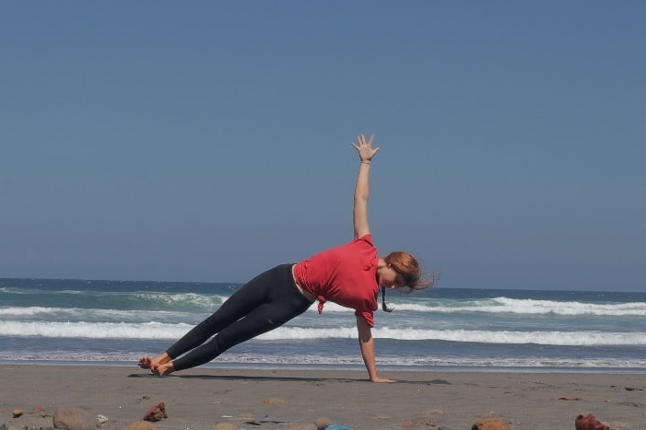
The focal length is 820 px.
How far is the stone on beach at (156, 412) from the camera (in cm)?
462.1
